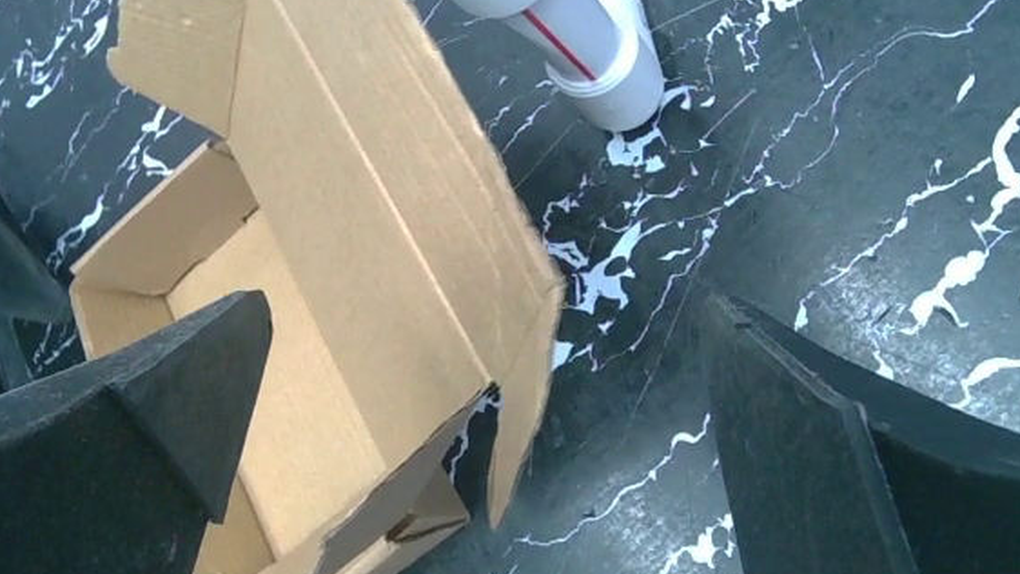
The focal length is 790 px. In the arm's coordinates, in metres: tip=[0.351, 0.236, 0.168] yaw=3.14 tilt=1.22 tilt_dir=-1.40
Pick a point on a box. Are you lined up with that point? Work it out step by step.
Box: pixel (345, 207)
Going straight down, the gripper lands at: (527, 327)
Gap right in the picture ≈ -0.076 m
Gap up in the picture ≈ 0.048 m
Picture right, in the arm's axes = (cos(yaw), sin(yaw)) = (cos(3.14), sin(3.14)) = (-1.000, 0.002)
Picture up, in the arm's axes = (-sin(yaw), cos(yaw)) = (-0.002, -1.000)
Move = gap right × picture right + gap up × picture up = -0.076 × (-1.000, 0.002) + 0.048 × (-0.002, -1.000) = (0.076, -0.048) m
Goal = tip + move = (0.351, 0.236) + (0.076, -0.048) = (0.427, 0.188) m
Length of the move = √(0.076² + (-0.048)²) = 0.090 m
Lined up (within 0.02 m)? 0.090 ≥ 0.02, so no
